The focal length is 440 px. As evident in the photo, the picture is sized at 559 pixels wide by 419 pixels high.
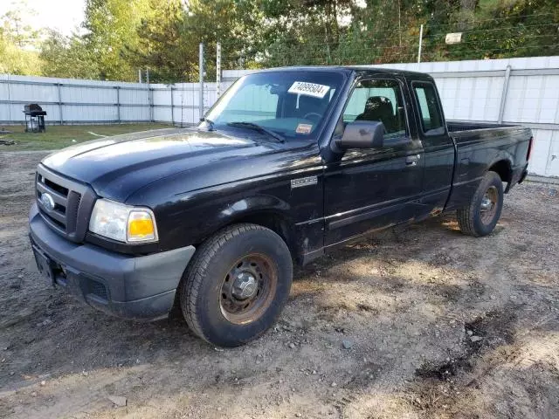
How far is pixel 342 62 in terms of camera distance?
1689cm

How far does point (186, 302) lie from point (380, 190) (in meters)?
2.05

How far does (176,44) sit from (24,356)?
3152 cm

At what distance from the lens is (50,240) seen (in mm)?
2893

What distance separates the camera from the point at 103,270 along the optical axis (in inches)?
98.7

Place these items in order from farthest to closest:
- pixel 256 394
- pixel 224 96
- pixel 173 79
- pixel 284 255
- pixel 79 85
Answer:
pixel 173 79 > pixel 79 85 > pixel 224 96 > pixel 284 255 > pixel 256 394

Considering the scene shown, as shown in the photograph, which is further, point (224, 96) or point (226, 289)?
point (224, 96)

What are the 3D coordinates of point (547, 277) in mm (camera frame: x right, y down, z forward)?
(2767, 700, 4566)

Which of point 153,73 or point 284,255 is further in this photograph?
point 153,73

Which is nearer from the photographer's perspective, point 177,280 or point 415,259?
point 177,280

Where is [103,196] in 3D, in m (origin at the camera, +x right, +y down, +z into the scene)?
(-1.03, -0.07, 2.58)

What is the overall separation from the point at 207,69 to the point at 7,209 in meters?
23.3

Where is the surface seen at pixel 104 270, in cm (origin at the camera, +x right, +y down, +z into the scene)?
(-99, 34, 250)

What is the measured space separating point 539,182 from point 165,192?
31.7 feet

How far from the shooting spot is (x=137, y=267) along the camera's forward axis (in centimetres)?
250

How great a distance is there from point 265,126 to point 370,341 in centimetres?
192

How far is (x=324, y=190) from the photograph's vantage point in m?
3.47

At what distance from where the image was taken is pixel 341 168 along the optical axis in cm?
357

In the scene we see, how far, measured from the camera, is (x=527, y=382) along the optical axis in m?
2.84

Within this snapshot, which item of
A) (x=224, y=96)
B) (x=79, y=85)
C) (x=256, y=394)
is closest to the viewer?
(x=256, y=394)

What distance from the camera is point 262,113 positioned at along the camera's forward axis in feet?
12.9

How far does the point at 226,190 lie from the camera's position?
9.25 ft

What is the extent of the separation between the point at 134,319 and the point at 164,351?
0.54 metres
